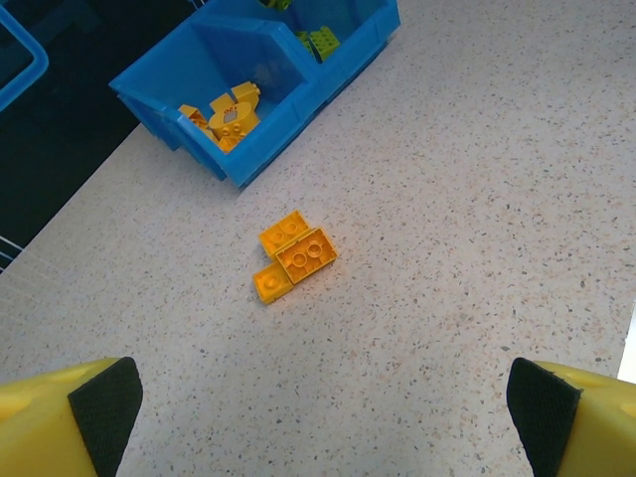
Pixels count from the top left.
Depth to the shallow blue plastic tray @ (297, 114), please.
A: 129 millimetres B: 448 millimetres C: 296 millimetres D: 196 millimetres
B
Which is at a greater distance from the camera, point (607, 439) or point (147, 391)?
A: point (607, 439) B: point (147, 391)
B
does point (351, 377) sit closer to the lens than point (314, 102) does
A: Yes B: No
A
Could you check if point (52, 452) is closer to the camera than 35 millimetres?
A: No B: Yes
A
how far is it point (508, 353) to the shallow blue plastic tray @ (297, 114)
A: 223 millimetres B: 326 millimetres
B
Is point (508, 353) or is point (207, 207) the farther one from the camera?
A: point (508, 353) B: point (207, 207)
B
